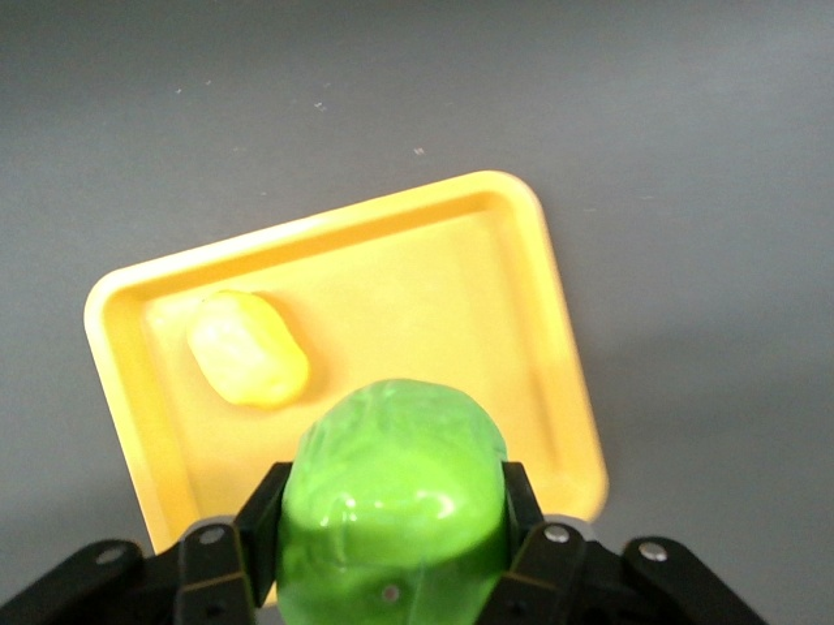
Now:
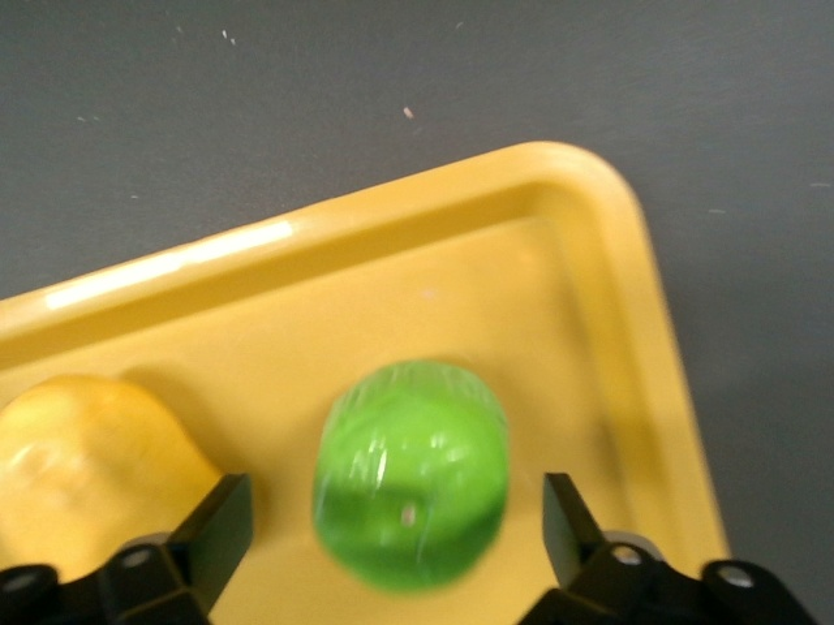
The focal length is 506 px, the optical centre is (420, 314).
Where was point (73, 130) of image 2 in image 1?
[231, 155]
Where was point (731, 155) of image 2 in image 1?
[602, 182]
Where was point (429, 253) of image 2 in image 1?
[427, 231]
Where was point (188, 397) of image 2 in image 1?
[287, 308]
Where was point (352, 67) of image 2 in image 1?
[388, 125]
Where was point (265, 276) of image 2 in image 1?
[336, 240]
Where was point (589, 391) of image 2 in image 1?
[516, 313]
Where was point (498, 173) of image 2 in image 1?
[465, 188]
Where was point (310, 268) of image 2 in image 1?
[361, 237]
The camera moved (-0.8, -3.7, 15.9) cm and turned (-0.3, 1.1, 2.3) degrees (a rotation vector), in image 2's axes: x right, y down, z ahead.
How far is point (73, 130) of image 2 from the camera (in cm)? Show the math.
Same point in image 1: (231, 155)
Lens distortion: small
Corrected for the turn = (231, 155) rotated by (0.3, -1.1, -2.3) degrees = (213, 159)
Parallax in x = 213 - 73 = 140 px
Pixels from centre = 213 - 420 = -207 px
Depth = (focal length * move right - pixels from centre * move ahead) / parallax = (506 * (-0.8) - (-207) * 15.9) / 140 = (-404.8 - (-3291.3)) / 140 = 2886.5 / 140 = 20.6 cm
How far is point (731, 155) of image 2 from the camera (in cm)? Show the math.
Same point in image 1: (602, 182)
Lens distortion: small
Corrected for the turn = (602, 182) rotated by (0.3, -1.1, -2.3) degrees = (586, 173)
Parallax in x = 586 - 731 = -145 px
Pixels from centre = 586 - 420 = 166 px
Depth = (focal length * move right - pixels from centre * move ahead) / parallax = (506 * (-0.8) - 166 * 15.9) / (-145) = (-404.8 - 2639.4) / (-145) = -3044.2 / (-145) = 21.0 cm
